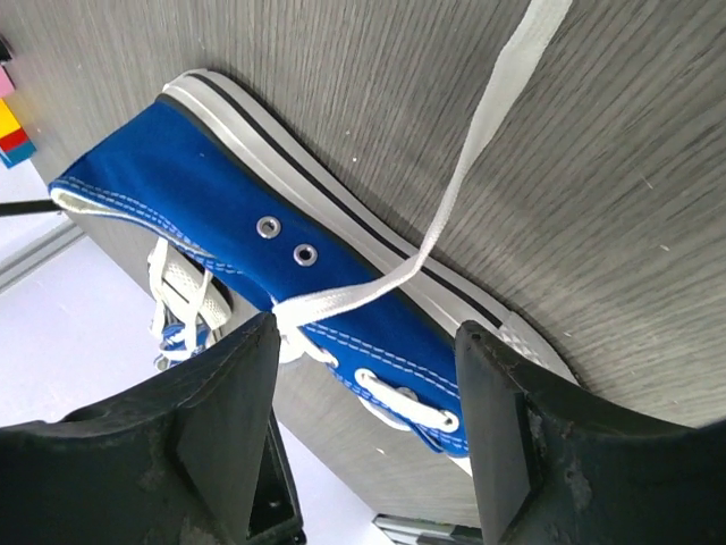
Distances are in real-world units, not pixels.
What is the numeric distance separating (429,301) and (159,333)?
0.351 meters

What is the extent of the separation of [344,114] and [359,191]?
3.5 cm

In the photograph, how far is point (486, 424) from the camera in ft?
0.351

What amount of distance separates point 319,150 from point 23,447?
17.2cm

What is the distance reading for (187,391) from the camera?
0.090 metres

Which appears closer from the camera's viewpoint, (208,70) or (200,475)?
(200,475)

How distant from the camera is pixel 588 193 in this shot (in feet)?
0.429

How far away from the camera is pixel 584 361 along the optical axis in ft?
0.583

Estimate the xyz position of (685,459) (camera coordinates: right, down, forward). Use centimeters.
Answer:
(3.0, 1.7, 4.4)

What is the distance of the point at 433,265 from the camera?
19.4 centimetres

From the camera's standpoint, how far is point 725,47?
0.296 feet

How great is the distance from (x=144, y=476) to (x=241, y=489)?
51 millimetres

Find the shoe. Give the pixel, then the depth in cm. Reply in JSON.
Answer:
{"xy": [187, 199], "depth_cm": 18.4}

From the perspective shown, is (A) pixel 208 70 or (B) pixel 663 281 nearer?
(B) pixel 663 281

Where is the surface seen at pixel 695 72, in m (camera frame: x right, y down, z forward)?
(0.067, -0.040, 0.096)

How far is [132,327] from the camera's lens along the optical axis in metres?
0.832

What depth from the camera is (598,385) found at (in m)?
0.182

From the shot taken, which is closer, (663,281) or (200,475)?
(200,475)
